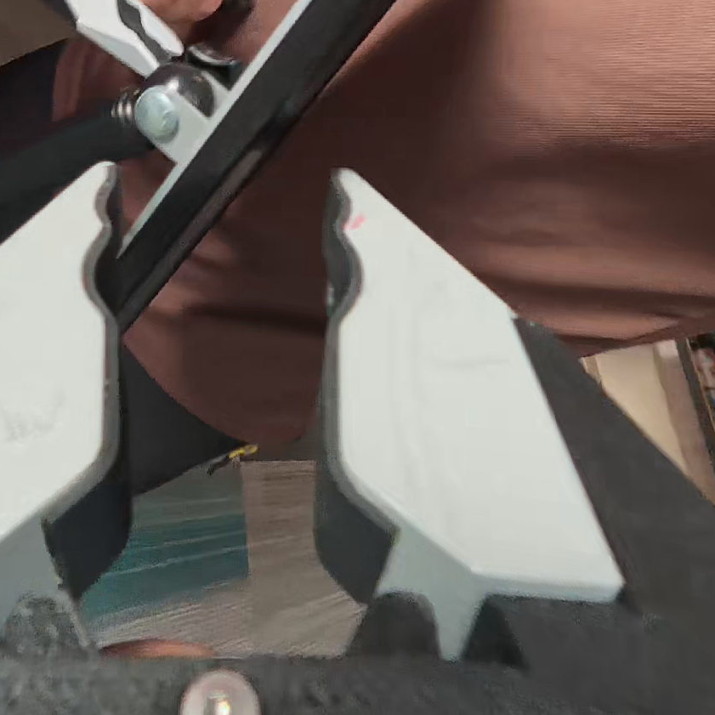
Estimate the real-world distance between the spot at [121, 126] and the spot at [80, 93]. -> ~30.2 centimetres
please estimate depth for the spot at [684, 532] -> ~7.8 centimetres
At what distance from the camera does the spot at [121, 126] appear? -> ~22.8 centimetres
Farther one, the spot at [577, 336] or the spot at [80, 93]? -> The spot at [80, 93]
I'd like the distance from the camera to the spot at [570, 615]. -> ~7.0 centimetres
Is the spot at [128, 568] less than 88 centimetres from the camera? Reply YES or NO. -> NO
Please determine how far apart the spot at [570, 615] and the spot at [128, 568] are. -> ~159.8 centimetres
